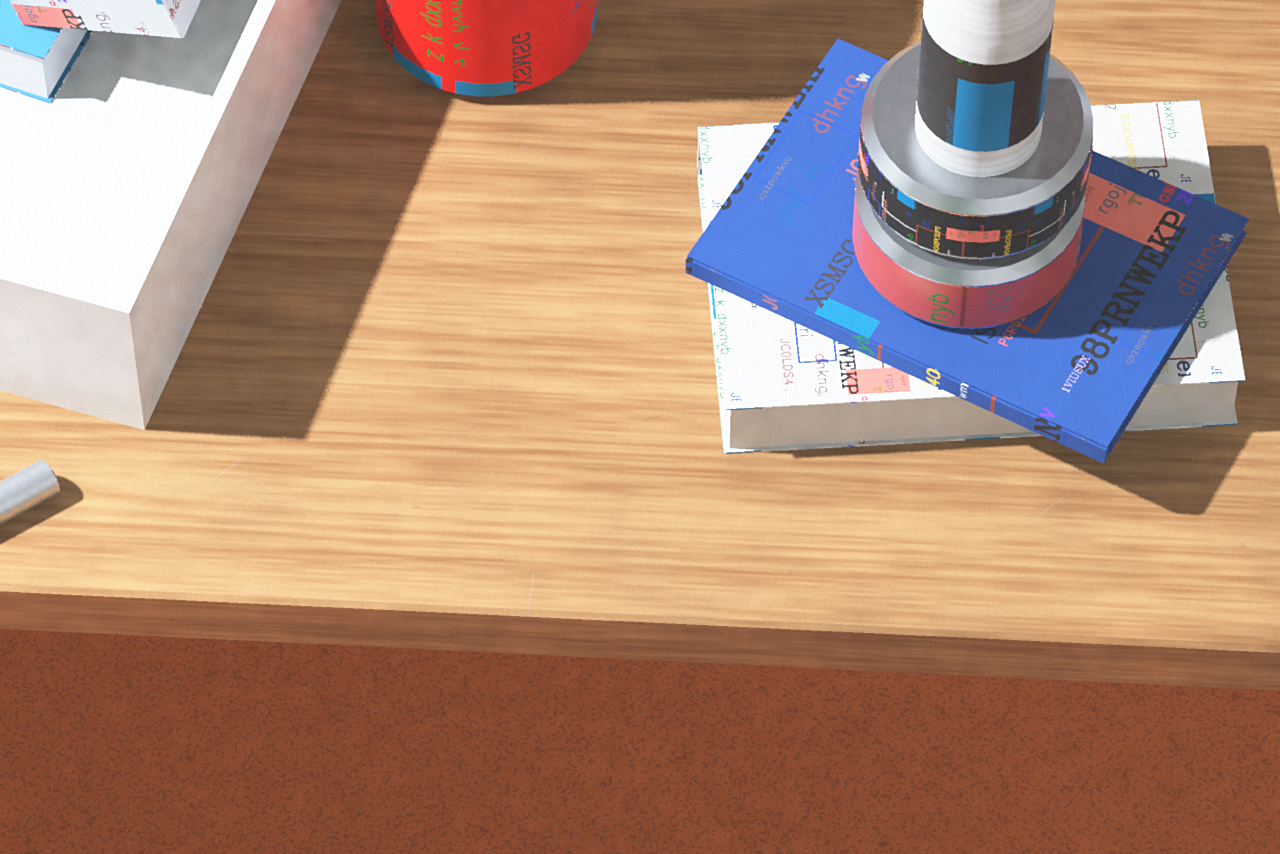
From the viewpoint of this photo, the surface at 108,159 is 2.0 meters away.
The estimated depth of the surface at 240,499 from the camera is 2.0 meters.
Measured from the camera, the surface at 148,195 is 2.0 meters away.
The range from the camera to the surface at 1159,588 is 1.9 meters.
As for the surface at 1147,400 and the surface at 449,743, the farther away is the surface at 449,743.
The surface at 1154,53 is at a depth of 2.1 meters.
